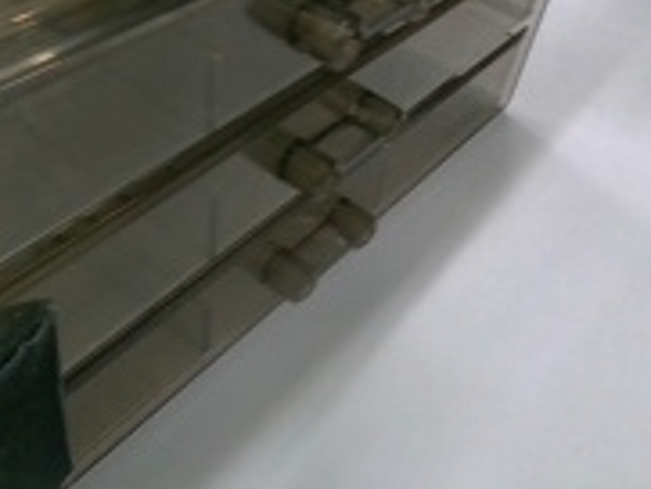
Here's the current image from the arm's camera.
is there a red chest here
No
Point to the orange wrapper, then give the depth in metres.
I don't see an orange wrapper.
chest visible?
Yes
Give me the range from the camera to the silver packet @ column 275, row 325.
I don't see any silver packet in this image.
